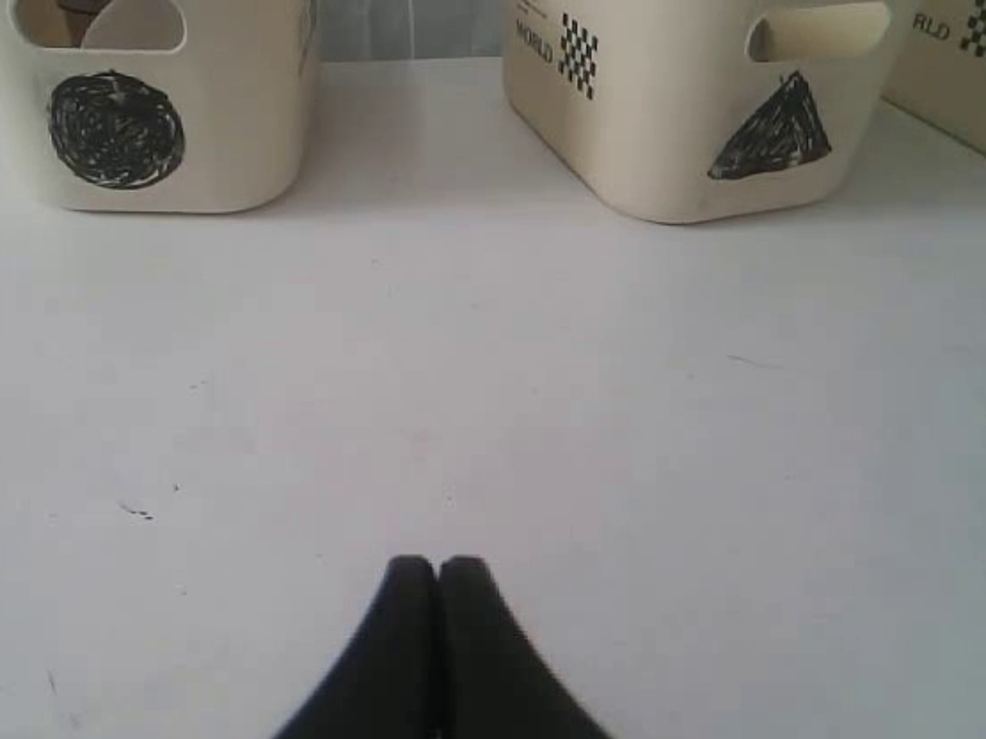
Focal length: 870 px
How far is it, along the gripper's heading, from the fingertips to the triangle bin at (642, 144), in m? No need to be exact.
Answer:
0.37 meters ahead.
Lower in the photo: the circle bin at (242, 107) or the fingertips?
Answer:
The fingertips are lower in the photo.
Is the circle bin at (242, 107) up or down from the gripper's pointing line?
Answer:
Go up.
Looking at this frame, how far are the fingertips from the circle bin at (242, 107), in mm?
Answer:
It's 376 millimeters.
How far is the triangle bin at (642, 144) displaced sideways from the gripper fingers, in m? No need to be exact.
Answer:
Maybe 0.11 meters right.
